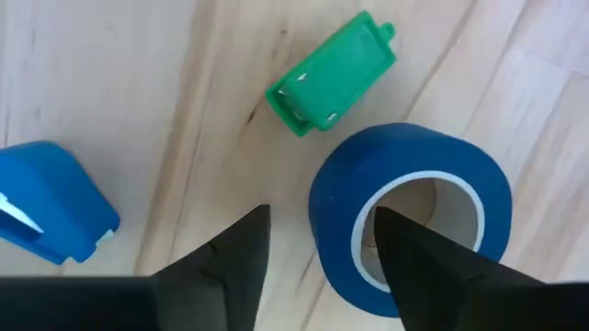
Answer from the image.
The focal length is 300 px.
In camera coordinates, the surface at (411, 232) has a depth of 3.2 in.
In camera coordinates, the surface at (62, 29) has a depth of 3.3 in.
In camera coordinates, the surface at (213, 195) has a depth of 4.0 in.
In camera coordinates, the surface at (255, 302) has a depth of 3.4 in.
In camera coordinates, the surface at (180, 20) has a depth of 3.4 in.
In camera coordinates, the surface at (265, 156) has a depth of 3.9 in.
